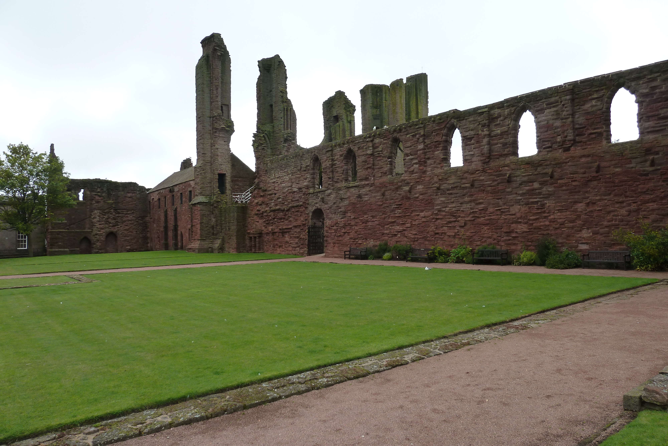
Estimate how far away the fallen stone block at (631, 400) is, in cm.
318.8
